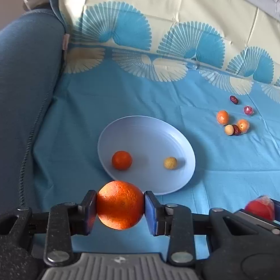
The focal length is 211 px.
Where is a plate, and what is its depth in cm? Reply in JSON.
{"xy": [181, 154], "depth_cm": 43.1}
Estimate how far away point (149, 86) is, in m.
0.60
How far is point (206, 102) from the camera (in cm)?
58.8
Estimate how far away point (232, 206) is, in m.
0.37
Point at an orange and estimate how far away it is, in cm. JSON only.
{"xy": [120, 204], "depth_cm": 12.9}
